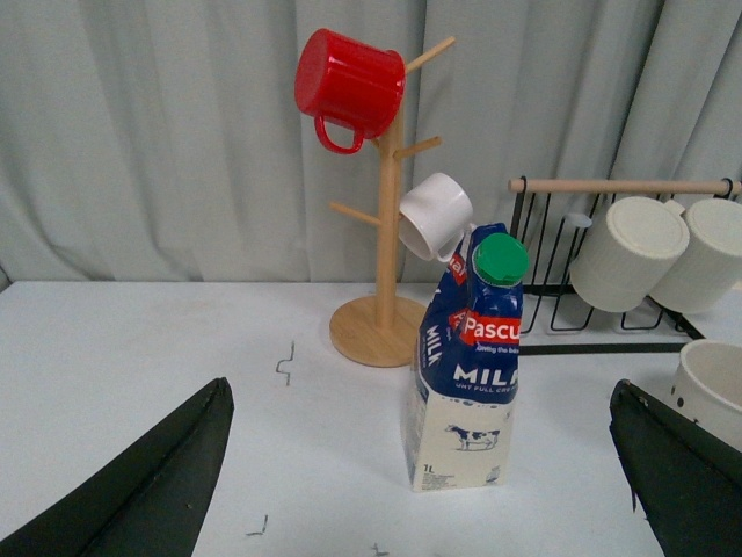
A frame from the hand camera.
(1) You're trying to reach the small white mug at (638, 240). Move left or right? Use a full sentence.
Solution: In this image, the small white mug at (638, 240) sits on the gripper's right.
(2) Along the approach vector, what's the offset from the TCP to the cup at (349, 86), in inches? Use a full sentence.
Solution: Only counting the approach direction, the cup at (349, 86) is forward of the fingertip plane by 12.2 in.
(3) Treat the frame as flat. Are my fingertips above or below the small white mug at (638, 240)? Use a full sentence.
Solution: The fingertips appear below the small white mug at (638, 240) in the frame.
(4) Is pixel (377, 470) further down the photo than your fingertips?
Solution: Yes.
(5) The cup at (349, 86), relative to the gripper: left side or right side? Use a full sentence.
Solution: Measured against the claw, the cup at (349, 86) lies left.
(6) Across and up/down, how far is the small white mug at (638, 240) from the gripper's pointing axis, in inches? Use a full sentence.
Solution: To center the small white mug at (638, 240) on the tool axis, the gripper moves 9.2 in to the right and 4.1 in down.
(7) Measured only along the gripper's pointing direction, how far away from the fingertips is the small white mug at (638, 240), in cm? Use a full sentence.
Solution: The axial distance from the jaws to the small white mug at (638, 240) is 30.3 cm.
